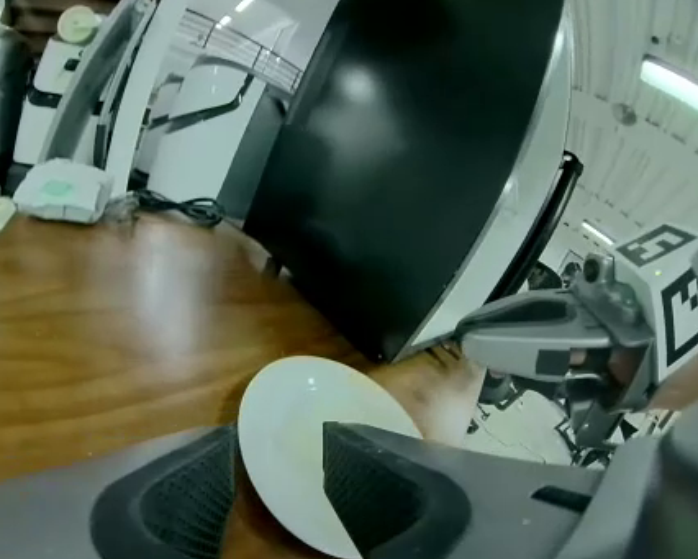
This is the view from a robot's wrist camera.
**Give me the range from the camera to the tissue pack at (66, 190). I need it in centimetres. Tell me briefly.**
The tissue pack at (66, 190) appears at a camera distance of 16.2 cm.

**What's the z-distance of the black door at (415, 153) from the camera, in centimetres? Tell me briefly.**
The range from the camera to the black door at (415, 153) is 24.6 cm.

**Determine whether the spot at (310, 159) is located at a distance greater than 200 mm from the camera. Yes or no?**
yes

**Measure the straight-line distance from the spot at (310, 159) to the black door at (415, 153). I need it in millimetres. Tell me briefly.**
The distance from the spot at (310, 159) to the black door at (415, 153) is 129 mm.

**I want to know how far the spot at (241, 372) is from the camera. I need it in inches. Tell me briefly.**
Relative to the camera, the spot at (241, 372) sits at a depth of 6.2 in.

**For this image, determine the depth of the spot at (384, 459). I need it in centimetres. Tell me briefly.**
From the lens, the spot at (384, 459) is about 6.2 cm away.

